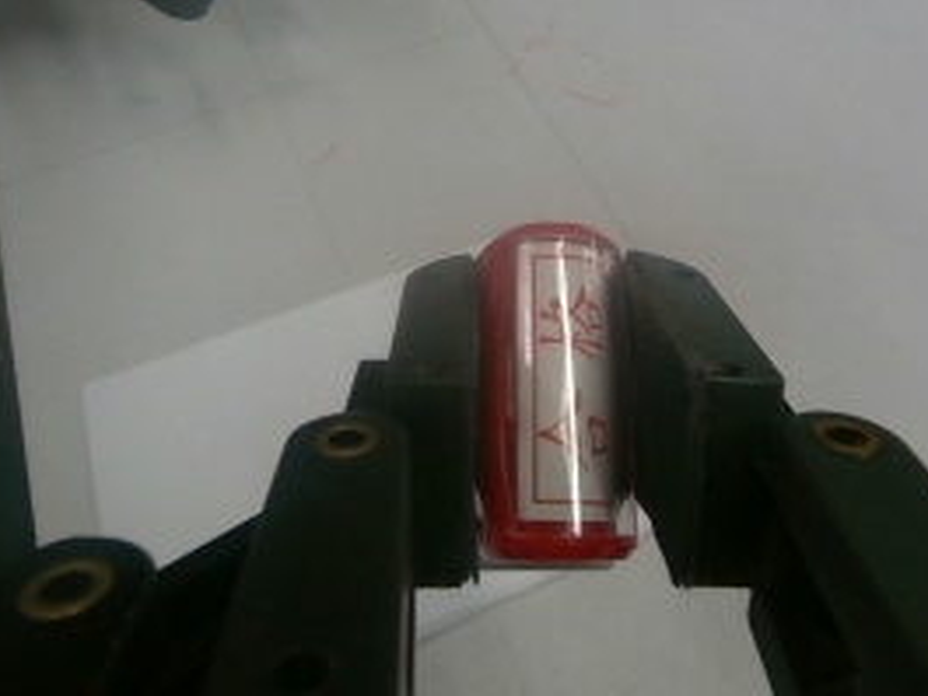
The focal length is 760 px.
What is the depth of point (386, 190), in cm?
27.2
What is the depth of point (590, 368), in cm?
9.0
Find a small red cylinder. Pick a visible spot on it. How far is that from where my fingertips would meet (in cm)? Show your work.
Where the fingertips would meet: pixel (542, 319), depth ≈ 11.2 cm
Small red cylinder: pixel (551, 466), depth ≈ 8.5 cm
Ahead = object depth - fingertip depth = 8.5 - 11.2 = -2.7 cm
Right of the fingertips ≈ -0.1 cm
Down from the fingertips ≈ 1.5 cm
Total distance = √(ahead² + right² + down²) = √((-2.7)² + (-0.1)² + 1.5²) = 3.1 cm
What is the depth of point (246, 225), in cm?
26.5
